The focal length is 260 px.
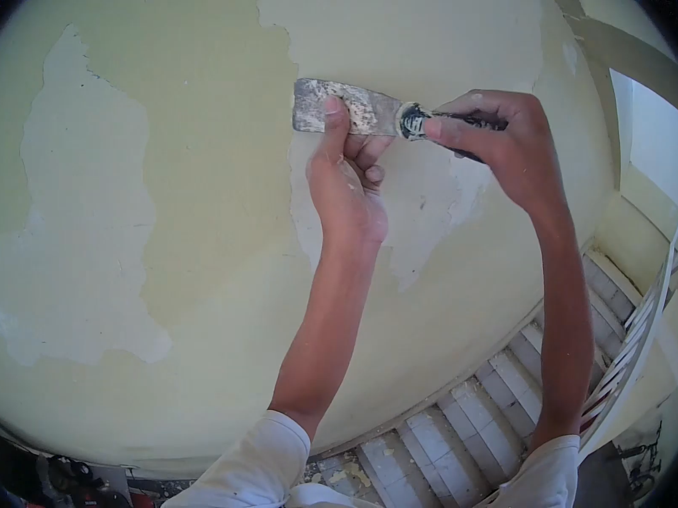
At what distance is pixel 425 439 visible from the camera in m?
1.394

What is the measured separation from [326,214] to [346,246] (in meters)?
0.029

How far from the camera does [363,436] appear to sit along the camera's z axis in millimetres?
1441

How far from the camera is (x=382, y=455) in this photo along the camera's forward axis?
55.52 inches

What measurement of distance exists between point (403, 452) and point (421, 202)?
1903 millimetres

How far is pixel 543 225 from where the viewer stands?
5.36 inches

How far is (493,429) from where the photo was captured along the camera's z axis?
1.300m

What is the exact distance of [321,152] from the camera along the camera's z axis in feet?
0.606

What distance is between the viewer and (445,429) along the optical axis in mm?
1444

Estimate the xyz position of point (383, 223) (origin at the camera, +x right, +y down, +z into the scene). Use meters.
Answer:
(0.037, -0.025, 0.214)

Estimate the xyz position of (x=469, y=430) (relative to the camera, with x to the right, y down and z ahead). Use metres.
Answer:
(0.915, 1.203, 1.317)

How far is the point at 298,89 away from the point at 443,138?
0.124 meters

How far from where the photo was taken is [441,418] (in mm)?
1524

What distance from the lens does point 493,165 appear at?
13.5 centimetres

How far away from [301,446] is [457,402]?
1.720 m

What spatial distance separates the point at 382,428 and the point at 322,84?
1.873m

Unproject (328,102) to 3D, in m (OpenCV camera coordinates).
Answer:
(-0.007, -0.119, 0.179)
